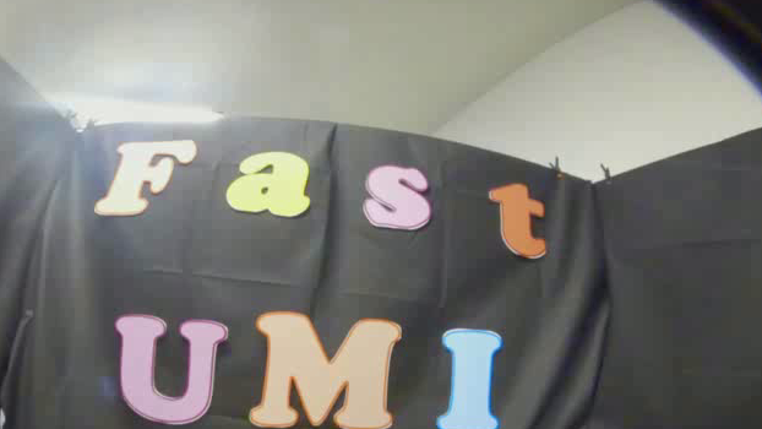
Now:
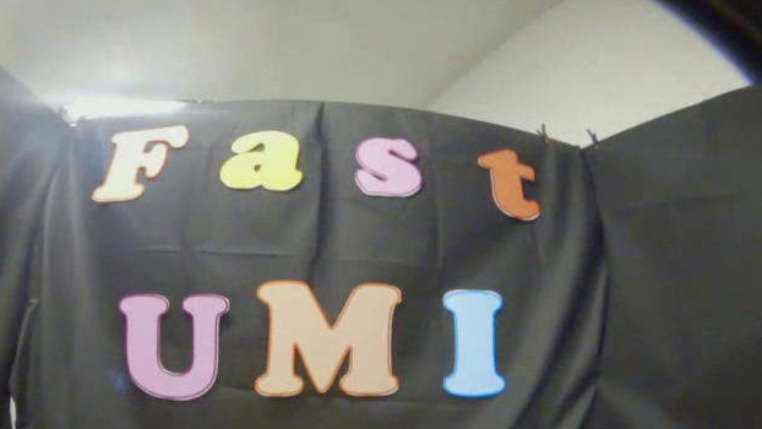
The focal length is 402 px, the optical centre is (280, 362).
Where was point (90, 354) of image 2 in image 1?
[83, 372]
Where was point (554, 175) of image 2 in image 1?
[563, 212]
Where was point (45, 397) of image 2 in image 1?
[36, 413]
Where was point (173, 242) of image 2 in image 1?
[174, 262]
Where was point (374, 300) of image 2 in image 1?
[373, 336]
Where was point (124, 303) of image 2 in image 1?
[121, 322]
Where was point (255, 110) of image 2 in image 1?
[266, 128]
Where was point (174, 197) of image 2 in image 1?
[178, 216]
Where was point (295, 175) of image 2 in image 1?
[303, 201]
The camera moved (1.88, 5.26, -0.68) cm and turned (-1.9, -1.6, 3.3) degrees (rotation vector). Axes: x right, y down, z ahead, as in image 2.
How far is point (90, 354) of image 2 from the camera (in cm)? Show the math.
In image 1: (83, 372)
Lens distortion: too large to triangulate
Depth by eye ≈ 102.6 cm
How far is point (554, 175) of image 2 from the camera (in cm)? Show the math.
In image 1: (563, 212)
Lens distortion: too large to triangulate
Depth by eye ≈ 87.3 cm
